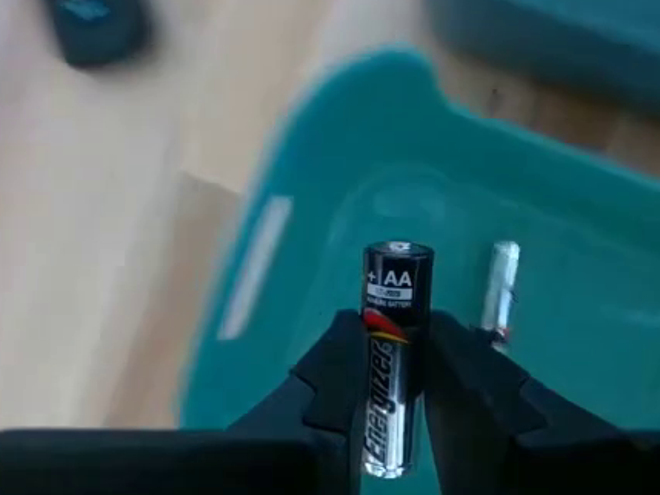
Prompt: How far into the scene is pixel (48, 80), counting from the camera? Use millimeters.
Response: 218 millimeters.

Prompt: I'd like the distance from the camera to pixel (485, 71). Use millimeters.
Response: 199 millimeters.

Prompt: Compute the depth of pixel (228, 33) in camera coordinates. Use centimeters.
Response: 21.0 centimeters.

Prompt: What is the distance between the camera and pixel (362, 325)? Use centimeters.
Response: 9.6 centimeters.

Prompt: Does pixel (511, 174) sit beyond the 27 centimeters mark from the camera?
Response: No.

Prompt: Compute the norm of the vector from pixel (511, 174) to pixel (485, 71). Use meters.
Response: 0.046 meters.

